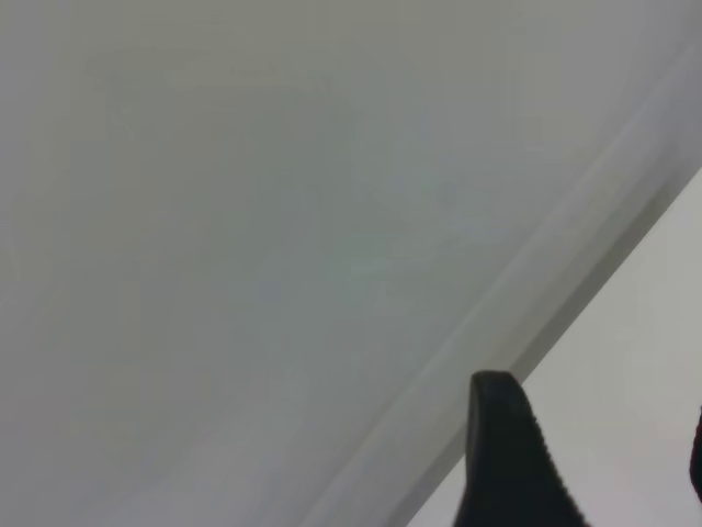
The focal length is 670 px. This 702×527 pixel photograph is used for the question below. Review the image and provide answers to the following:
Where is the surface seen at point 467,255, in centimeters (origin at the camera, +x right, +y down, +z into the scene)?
(9.9, -1.4, 60.8)

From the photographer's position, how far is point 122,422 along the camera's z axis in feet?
1.446

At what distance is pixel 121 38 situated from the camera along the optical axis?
0.350 metres

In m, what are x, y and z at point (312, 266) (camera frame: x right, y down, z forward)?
(-0.034, -0.003, 0.491)

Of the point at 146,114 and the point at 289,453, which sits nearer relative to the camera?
the point at 146,114

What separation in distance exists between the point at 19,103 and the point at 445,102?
0.299m

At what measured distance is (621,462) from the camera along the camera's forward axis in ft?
1.851

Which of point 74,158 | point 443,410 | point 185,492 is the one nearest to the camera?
point 74,158

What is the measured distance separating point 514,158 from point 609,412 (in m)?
0.238

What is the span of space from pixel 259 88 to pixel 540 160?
0.314 meters

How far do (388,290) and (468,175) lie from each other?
0.390ft

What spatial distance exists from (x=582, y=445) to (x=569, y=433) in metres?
0.015

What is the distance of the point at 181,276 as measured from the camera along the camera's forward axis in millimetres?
425

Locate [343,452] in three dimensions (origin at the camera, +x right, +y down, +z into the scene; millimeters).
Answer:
(-13, 162, 599)

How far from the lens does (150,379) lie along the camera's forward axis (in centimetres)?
44.1

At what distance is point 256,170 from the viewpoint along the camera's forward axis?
0.429 m

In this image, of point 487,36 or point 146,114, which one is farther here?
point 487,36

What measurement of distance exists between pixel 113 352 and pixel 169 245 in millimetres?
75

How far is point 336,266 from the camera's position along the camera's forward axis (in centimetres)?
50.7

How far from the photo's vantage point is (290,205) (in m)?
0.457

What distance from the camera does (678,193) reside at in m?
0.783

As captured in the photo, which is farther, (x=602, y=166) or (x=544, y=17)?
(x=602, y=166)

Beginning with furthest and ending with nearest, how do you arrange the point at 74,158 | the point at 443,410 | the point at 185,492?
the point at 443,410
the point at 185,492
the point at 74,158
